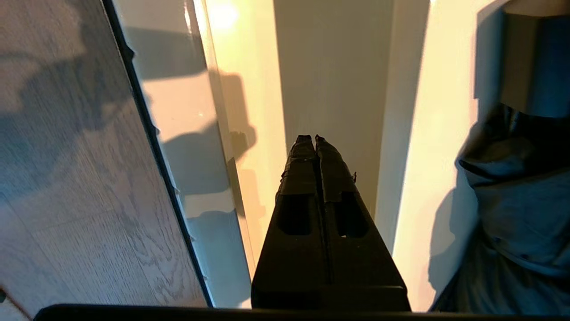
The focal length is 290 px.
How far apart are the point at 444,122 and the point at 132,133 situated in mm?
479

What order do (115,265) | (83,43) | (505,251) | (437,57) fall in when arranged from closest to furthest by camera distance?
(437,57)
(505,251)
(83,43)
(115,265)

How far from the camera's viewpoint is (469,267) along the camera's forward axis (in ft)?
0.62

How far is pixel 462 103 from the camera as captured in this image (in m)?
0.13

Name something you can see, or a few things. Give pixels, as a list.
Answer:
- dark bar handle (149, 134)

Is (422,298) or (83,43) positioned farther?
(83,43)

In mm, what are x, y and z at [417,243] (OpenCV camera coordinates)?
(78, 49, 171)

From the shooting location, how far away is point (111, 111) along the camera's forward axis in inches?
17.61

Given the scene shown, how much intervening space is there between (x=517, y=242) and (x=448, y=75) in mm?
94

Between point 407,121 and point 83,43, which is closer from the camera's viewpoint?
point 407,121

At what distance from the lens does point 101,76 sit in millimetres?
422

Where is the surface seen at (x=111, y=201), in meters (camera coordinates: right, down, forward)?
(-0.314, 0.073, 0.510)

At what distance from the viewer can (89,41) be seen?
0.40m

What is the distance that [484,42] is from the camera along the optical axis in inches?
4.67

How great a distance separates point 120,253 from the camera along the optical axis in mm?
563

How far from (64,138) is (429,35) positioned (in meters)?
0.52

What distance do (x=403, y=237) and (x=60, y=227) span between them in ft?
1.87

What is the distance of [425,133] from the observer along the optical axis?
0.428 feet
